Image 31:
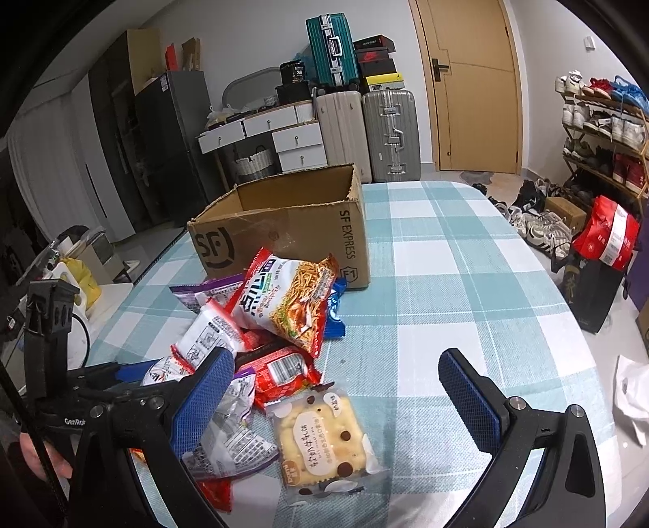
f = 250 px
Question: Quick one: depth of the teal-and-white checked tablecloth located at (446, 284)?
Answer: 11.4 inches

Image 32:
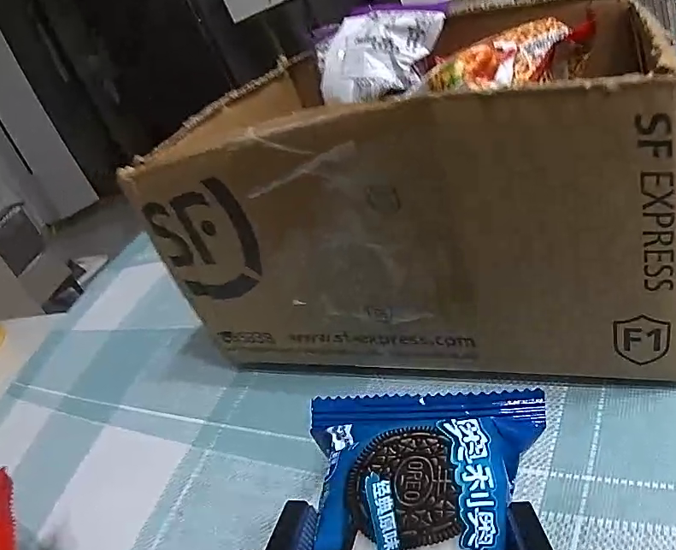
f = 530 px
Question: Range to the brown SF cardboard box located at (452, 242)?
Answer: 6.2 inches

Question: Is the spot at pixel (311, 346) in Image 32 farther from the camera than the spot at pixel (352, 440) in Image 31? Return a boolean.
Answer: true

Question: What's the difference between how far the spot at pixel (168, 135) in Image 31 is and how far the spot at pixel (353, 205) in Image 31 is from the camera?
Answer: 56.2 inches

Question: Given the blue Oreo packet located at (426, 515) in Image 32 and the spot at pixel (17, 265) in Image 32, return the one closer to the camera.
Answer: the blue Oreo packet located at (426, 515) in Image 32

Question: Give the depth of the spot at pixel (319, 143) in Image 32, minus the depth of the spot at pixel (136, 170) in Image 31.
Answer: -71.2 inches

